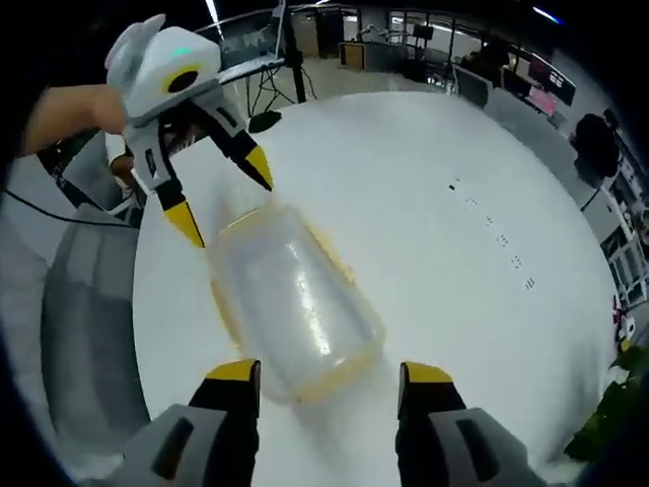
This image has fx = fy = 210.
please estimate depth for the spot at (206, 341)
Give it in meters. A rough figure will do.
0.22 meters

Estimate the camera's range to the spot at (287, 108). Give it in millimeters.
509 millimeters

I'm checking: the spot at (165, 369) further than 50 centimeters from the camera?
no

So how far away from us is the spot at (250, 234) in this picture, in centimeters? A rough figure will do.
29 centimeters

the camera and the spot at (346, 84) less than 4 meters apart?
yes

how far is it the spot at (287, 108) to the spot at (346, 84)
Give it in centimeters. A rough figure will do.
306 centimeters

